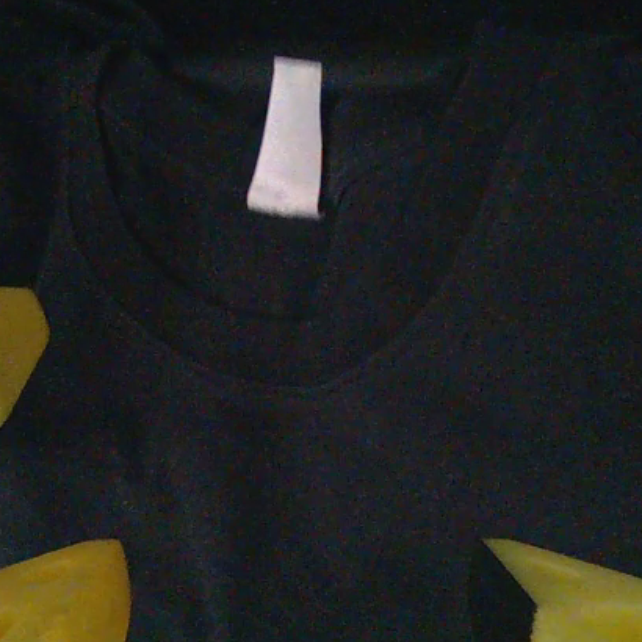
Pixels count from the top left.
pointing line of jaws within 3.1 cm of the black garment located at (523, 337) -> No.
